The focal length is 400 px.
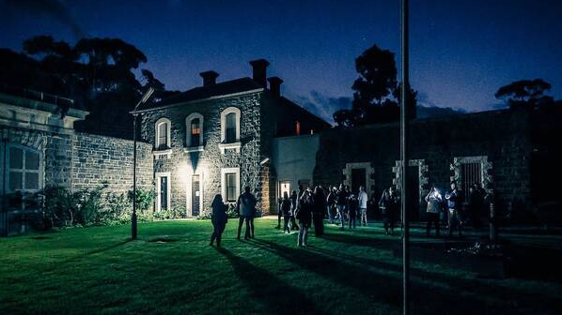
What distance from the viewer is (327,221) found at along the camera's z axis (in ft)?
65.6

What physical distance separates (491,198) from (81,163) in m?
19.0

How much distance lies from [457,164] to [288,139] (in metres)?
9.64

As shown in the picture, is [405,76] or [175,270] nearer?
[405,76]

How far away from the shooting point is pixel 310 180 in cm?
2296

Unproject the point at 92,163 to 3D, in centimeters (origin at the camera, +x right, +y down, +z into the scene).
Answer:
(-1001, 32, 2164)

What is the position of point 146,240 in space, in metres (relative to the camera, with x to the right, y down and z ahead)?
(-4.63, 2.85, 14.00)

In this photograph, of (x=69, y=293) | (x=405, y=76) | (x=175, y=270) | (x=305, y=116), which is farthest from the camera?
(x=305, y=116)

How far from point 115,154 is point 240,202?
41.6 feet

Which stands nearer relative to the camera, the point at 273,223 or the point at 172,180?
the point at 273,223

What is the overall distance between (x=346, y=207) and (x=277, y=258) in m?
9.25

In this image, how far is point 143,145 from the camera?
88.4 ft

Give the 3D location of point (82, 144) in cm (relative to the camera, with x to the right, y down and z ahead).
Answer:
(-1029, -66, 2108)

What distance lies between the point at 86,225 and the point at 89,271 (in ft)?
41.8

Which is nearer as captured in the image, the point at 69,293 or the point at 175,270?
the point at 69,293

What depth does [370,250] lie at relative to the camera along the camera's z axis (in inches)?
422

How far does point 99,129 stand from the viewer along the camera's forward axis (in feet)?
126

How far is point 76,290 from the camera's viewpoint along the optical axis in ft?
23.7

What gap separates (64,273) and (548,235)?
1400 centimetres

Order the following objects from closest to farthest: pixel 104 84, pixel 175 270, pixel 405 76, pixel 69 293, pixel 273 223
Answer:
1. pixel 405 76
2. pixel 69 293
3. pixel 175 270
4. pixel 273 223
5. pixel 104 84

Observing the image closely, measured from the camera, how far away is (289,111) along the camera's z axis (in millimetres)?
26999

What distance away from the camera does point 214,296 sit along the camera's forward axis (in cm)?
661

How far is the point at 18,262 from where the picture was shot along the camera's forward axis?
1017 centimetres
